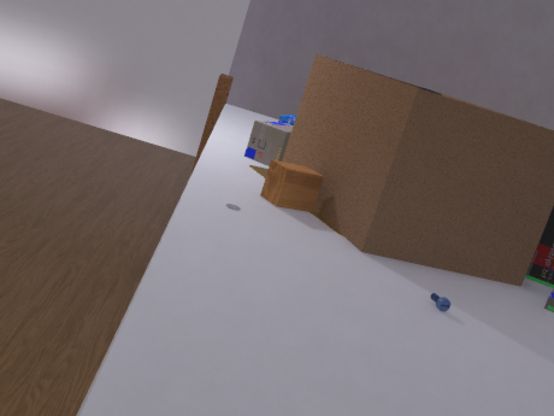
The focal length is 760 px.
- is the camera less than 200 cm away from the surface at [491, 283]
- Yes.
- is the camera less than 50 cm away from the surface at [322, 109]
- No.
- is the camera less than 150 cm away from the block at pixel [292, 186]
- Yes.
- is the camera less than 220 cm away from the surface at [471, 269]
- Yes.
